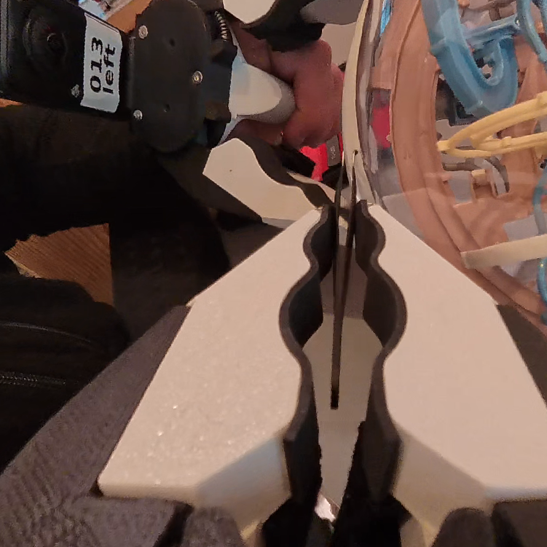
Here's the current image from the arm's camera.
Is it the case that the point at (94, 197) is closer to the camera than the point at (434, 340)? nope
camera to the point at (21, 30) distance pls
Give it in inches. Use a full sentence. Seen from the camera, the point at (21, 30) lies at a depth of 7.5 inches.
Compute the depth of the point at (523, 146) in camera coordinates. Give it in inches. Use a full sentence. Along the camera's viewing axis, the point at (523, 146) is 4.5 inches out.
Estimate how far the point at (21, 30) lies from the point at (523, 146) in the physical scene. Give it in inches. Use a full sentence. The segment joining the point at (523, 146) and the point at (21, 30) has a length of 7.0 inches.
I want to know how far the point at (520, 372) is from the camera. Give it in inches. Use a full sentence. Along the camera's viewing axis, the point at (520, 372) is 3.0 inches out.
